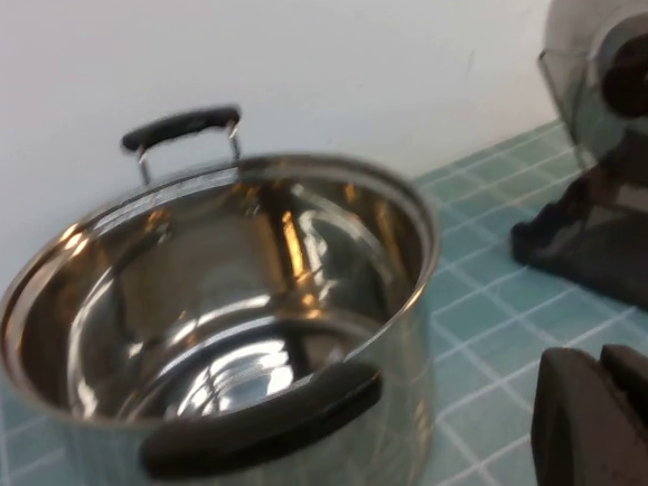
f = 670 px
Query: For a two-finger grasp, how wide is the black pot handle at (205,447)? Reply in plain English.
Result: Approximately 2.0 cm.
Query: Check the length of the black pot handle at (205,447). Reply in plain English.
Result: That's around 8.7 cm.
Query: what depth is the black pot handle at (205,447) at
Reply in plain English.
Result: About 22.9 cm from the camera.
